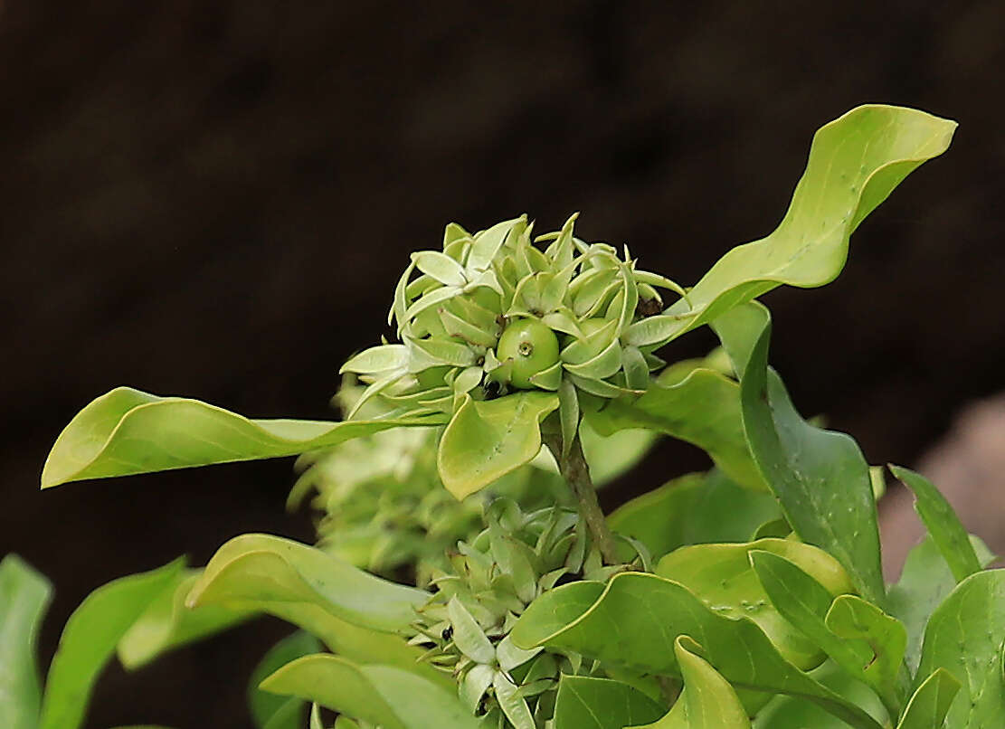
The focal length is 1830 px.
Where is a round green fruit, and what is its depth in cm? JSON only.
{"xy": [527, 350], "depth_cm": 25.0}
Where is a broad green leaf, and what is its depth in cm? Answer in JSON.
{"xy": [184, 435], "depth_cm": 25.1}
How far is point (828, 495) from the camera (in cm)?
28.4
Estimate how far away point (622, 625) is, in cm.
24.4
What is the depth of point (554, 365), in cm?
25.0
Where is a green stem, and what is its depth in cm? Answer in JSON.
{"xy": [583, 493], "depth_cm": 26.4}
